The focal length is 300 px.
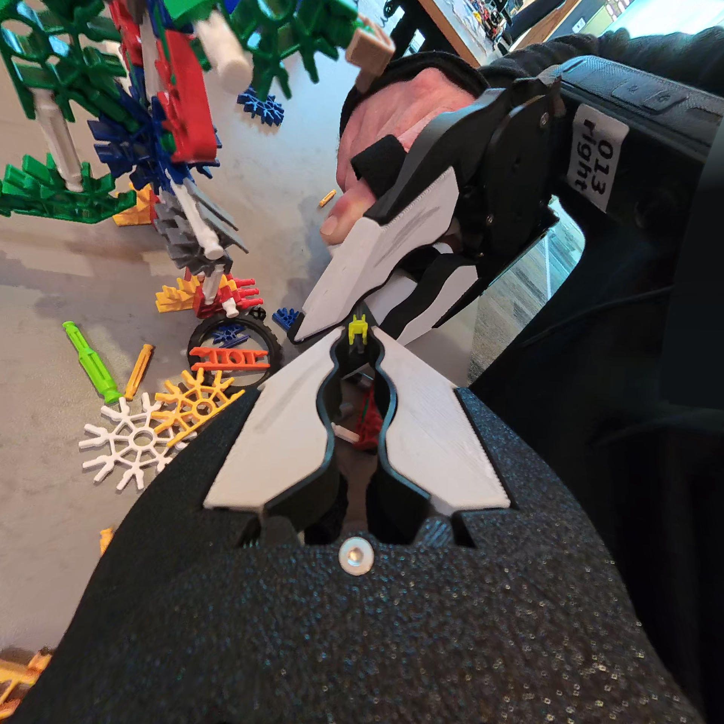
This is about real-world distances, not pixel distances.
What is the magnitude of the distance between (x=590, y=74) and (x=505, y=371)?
194 millimetres

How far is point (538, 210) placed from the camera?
17.0 centimetres

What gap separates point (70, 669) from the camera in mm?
43

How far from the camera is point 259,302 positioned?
0.571ft

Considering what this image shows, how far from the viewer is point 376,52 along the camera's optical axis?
0.07 metres

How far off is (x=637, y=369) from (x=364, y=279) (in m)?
0.19

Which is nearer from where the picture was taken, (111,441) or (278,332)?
(111,441)

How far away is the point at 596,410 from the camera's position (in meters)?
0.19

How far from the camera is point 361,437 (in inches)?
7.10

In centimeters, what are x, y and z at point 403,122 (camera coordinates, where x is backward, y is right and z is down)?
(-15.3, 2.1, -12.0)

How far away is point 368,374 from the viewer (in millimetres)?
209

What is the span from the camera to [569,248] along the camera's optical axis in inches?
133.70

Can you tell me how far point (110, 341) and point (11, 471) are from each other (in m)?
0.06

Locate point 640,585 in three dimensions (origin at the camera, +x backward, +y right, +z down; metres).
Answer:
(-0.149, 0.137, 0.110)

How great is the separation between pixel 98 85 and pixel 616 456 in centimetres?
27.1

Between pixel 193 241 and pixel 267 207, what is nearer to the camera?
pixel 193 241

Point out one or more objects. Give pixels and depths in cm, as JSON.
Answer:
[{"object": "small yellow clip connector", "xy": [357, 328], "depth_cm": 13.5}]
